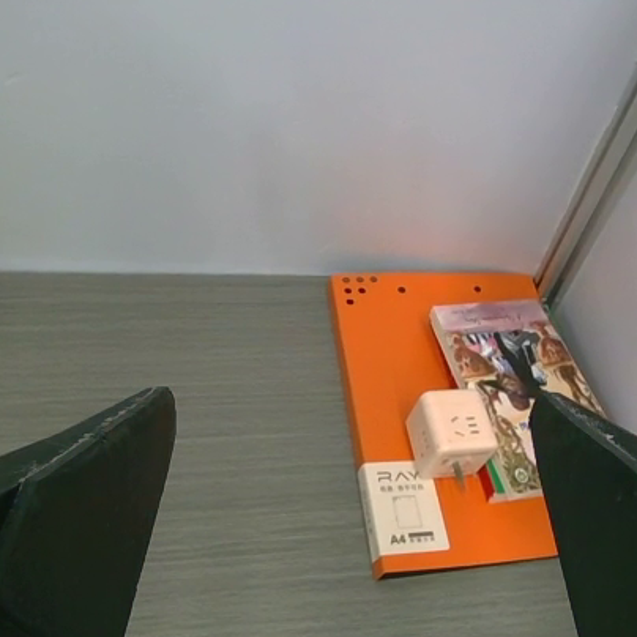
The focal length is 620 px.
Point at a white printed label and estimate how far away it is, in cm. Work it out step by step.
Pixel: (402, 514)
Opposite edges: (395, 463), (410, 553)
Apparent span = sqrt((410 - 395)^2 + (553 - 463)^2) = 91 px
Actual span ≈ 7.6 cm
Distance from the camera = focal length * actual span / apparent span = 620 * 7.6 / 91 = 51.8 cm
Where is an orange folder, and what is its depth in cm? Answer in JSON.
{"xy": [388, 352], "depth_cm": 60.7}
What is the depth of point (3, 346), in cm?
58.2
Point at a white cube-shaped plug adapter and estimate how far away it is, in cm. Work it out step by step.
Pixel: (451, 439)
Opposite edges: (441, 391), (460, 473)
Apparent span = sqrt((460 - 441)^2 + (473 - 391)^2) = 84 px
Actual span ≈ 6.8 cm
Distance from the camera = focal length * actual span / apparent span = 620 * 6.8 / 84 = 50.2 cm
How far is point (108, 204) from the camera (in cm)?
59.2
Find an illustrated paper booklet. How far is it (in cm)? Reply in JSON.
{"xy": [483, 336], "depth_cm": 60.4}
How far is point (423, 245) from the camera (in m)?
0.664
